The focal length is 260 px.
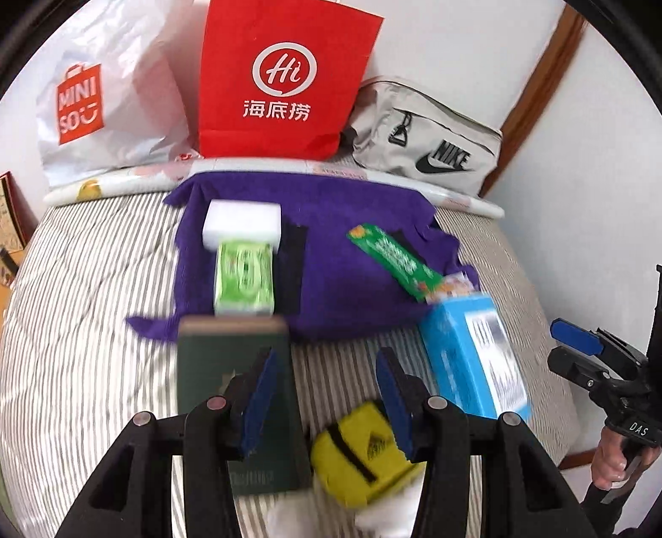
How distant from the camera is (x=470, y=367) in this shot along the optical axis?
0.660ft

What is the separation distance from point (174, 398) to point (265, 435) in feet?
0.33

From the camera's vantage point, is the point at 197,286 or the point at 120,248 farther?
the point at 120,248

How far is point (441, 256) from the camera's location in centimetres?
33.7

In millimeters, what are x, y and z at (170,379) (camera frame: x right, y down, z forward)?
(-136, 92, 176)

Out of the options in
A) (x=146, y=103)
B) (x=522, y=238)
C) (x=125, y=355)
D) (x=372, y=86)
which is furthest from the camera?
(x=522, y=238)

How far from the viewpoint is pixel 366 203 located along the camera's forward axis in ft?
1.21

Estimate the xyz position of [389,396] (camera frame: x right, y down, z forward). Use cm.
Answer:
(2.3, 4.9, 9.1)

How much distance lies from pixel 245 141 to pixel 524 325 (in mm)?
546

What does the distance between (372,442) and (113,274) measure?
0.30 metres

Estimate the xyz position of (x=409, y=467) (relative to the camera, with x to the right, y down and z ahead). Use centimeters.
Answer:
(6.4, 15.6, 15.6)

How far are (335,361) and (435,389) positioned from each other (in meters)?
0.12

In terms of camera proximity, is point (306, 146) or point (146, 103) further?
point (306, 146)

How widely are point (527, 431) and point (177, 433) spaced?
10.9cm

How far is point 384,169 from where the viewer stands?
41.3 centimetres

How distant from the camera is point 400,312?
0.794ft

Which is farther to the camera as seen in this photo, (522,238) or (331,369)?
(522,238)

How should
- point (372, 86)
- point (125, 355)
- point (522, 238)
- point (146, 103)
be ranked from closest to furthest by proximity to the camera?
point (125, 355), point (146, 103), point (372, 86), point (522, 238)

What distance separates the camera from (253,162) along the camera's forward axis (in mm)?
311

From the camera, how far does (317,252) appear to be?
0.30m

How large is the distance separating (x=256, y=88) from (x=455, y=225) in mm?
405

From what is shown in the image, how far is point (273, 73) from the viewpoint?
26.9cm

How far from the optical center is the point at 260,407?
0.275 ft
